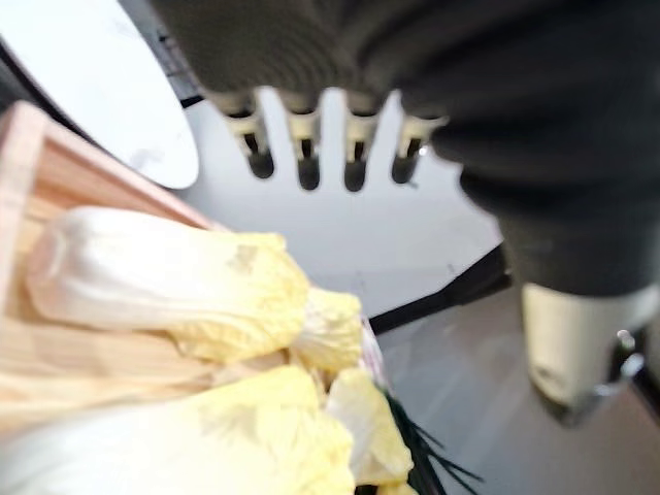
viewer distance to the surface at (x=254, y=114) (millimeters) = 112
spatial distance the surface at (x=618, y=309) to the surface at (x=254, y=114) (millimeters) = 120
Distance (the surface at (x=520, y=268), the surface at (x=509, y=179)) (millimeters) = 27
